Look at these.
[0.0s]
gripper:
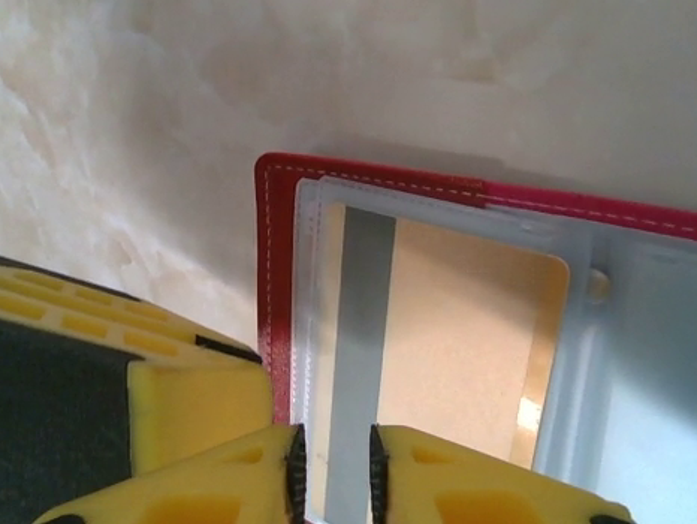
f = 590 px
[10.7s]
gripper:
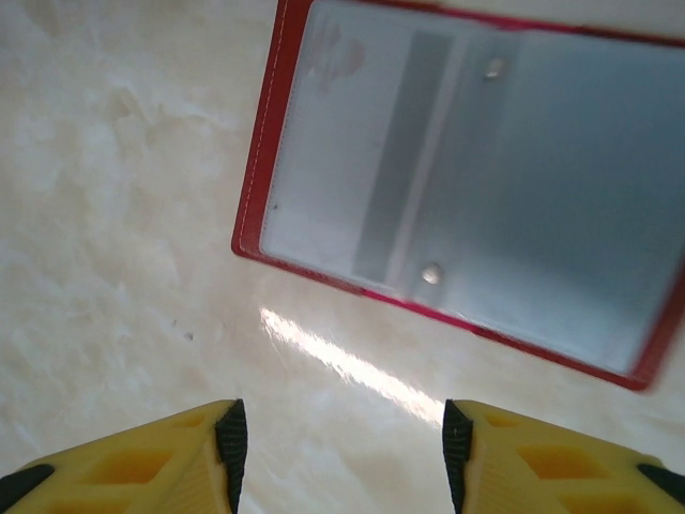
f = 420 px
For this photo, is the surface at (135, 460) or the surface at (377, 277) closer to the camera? The surface at (135, 460)
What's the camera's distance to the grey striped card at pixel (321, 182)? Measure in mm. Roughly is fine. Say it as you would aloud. One hundred fifty-seven millimetres
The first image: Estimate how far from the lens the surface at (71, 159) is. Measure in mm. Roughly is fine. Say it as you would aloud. Two hundred fifteen millimetres
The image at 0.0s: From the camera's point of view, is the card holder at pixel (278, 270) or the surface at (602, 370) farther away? The card holder at pixel (278, 270)
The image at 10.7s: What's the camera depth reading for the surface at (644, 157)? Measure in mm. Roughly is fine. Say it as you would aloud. One hundred twenty-one millimetres
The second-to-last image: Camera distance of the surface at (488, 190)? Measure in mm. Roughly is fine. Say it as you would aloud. One hundred eighteen millimetres
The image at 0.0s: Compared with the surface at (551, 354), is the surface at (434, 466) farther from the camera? No
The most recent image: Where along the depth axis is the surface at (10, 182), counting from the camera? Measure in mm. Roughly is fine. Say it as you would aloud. Two hundred twenty-four millimetres
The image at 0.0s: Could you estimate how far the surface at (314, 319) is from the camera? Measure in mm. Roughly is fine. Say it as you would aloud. One hundred fifty millimetres
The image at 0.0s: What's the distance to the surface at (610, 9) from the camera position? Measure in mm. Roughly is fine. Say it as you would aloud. Ninety-eight millimetres
